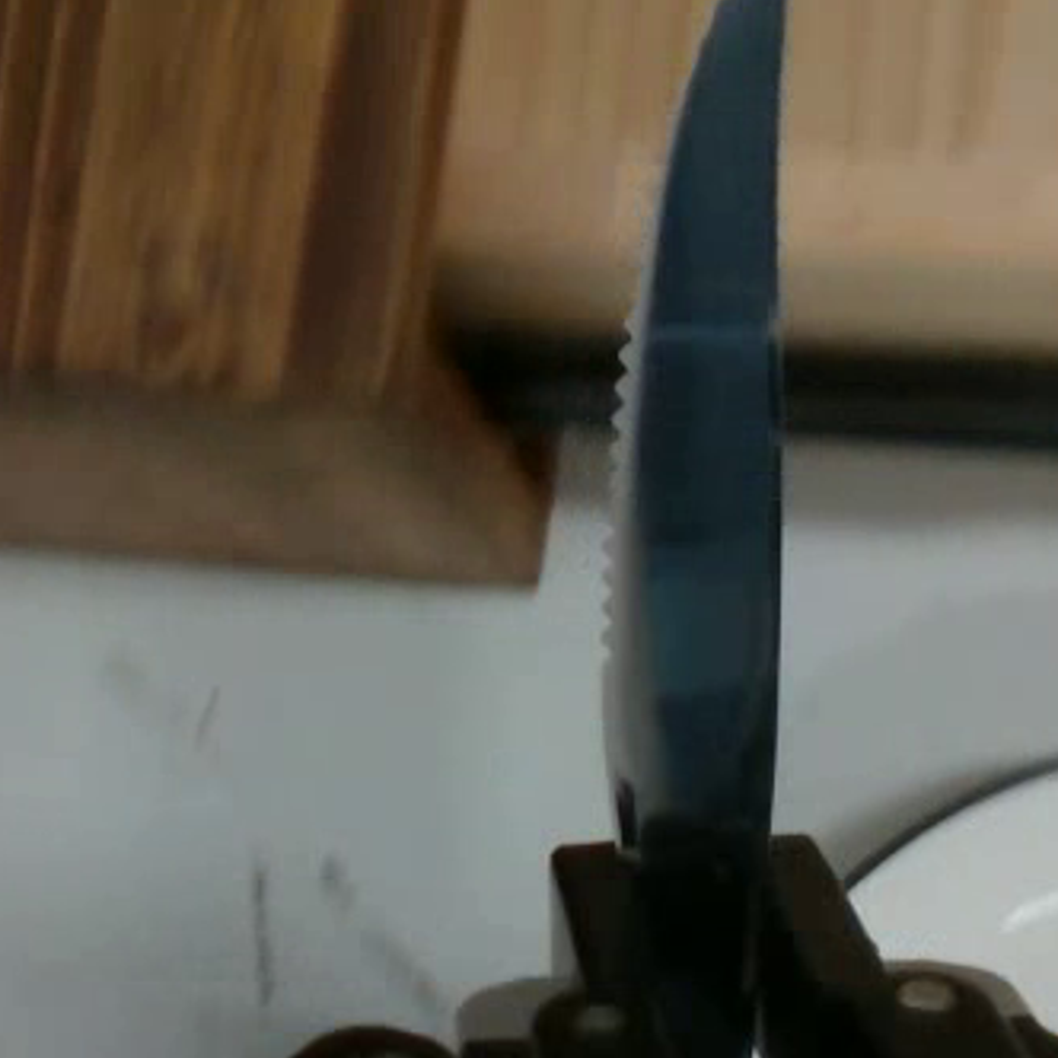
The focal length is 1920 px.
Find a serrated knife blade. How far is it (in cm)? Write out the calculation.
Pixel: (702, 508)
Endpoints: (621, 402), (783, 408)
Apparent size = sqrt((783 - 621)^2 + (408 - 402)^2) = 162 px
True size: about 1.4 cm
Distance from the camera = focal length * true size / apparent size = 1920 * 1.4 / 162 = 16.6 cm
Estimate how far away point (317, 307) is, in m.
0.266
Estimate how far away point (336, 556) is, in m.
0.382
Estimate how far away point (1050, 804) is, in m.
0.342
